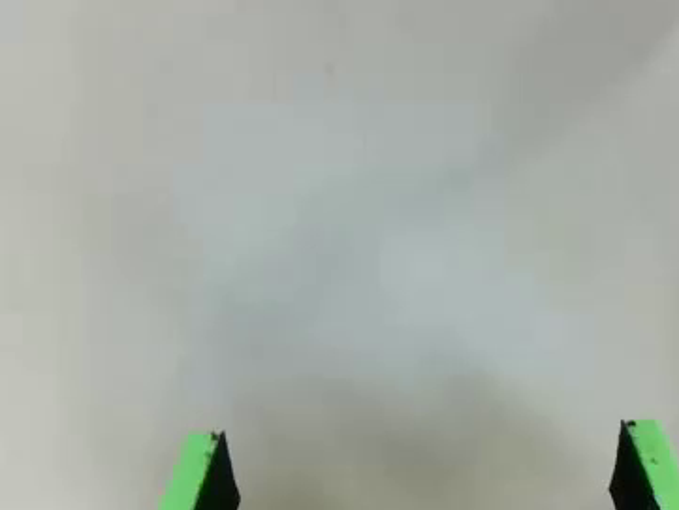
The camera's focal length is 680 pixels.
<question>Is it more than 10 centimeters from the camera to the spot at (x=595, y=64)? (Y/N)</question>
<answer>Y</answer>
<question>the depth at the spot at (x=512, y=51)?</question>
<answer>26.3 centimeters</answer>
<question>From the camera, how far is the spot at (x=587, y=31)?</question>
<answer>26.6 centimeters</answer>
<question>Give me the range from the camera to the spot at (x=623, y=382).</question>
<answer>25.0 centimeters</answer>
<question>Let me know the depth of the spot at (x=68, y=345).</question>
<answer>24.1 centimeters</answer>
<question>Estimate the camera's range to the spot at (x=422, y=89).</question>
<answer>25.9 centimeters</answer>
